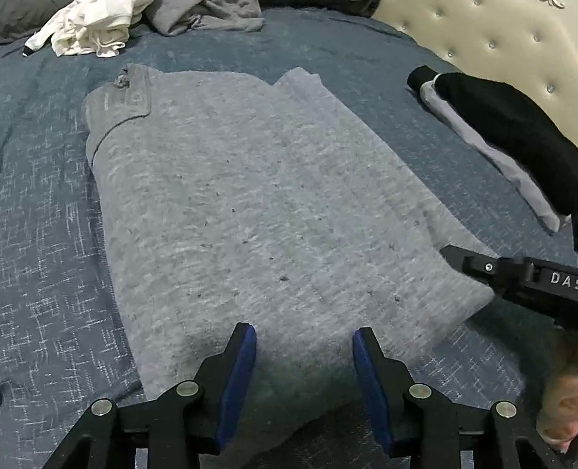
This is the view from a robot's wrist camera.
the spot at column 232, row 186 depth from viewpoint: 18.6 centimetres.
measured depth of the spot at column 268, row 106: 24.6 centimetres.
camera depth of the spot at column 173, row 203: 16.2 centimetres.
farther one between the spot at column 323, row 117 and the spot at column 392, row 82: The spot at column 392, row 82.
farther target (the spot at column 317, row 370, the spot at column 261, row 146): The spot at column 261, row 146.
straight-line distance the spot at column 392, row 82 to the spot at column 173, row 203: 47.1 centimetres.
